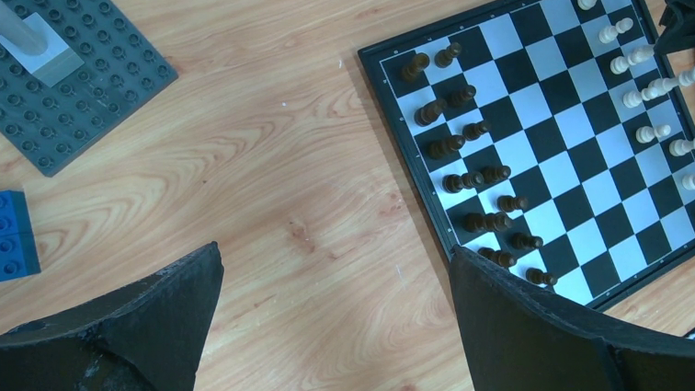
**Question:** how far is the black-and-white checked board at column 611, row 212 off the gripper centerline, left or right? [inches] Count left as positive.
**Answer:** -10.7

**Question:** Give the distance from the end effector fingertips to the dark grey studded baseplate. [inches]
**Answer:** 10.9

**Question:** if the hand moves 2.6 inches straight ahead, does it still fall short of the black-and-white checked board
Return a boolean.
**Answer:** true

